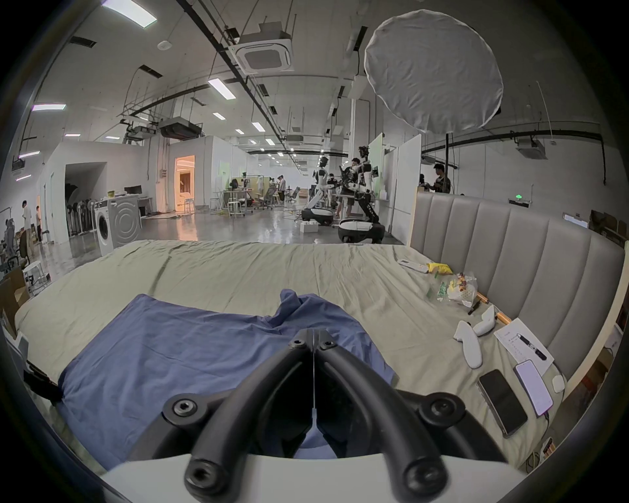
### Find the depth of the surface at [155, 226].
About 13.2ft.

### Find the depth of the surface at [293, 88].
About 16.2ft.

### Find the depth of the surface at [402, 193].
About 9.4ft.

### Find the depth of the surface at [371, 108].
About 15.9ft.

